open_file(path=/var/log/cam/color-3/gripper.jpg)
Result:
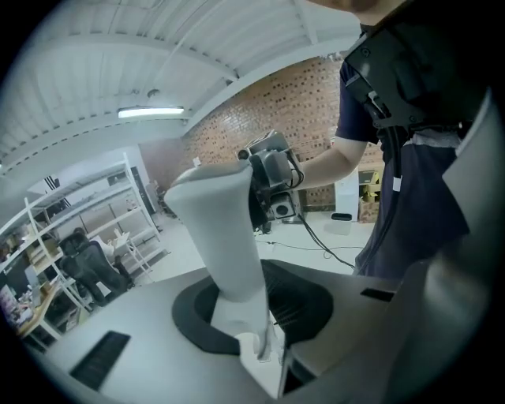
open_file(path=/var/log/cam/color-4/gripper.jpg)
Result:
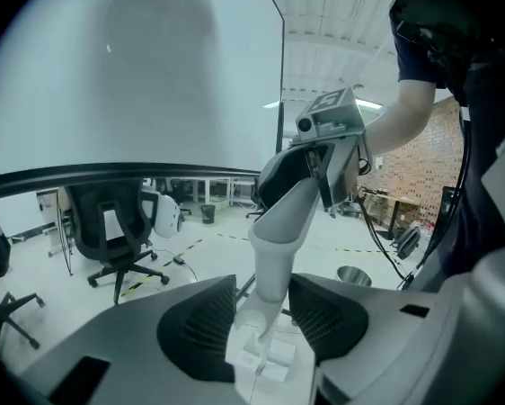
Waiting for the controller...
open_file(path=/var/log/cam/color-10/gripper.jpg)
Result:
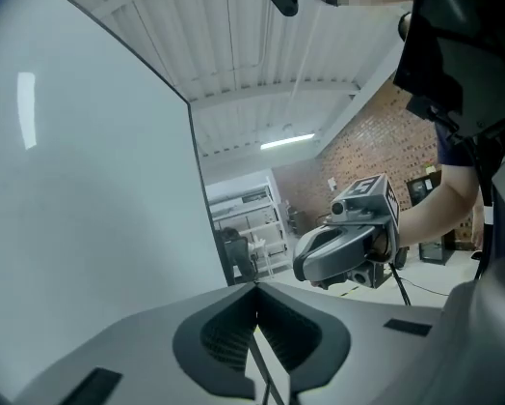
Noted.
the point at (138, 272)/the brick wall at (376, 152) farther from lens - The brick wall at (376, 152).
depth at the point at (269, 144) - 2.70 m.
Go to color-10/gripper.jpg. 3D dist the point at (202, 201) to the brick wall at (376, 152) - 2.91 m.
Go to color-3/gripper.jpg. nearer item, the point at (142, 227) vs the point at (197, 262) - The point at (197, 262).
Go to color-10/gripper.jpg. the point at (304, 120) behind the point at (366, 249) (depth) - 2.71 m.
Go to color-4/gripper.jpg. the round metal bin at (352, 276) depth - 0.75 m.
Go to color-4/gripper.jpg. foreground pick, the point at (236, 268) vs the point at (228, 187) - The point at (236, 268).
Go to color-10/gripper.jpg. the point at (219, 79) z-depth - 1.52 m.
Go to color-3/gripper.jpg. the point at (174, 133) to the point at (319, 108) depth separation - 1.39 m.
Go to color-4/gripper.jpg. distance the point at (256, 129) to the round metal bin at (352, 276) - 1.08 m.
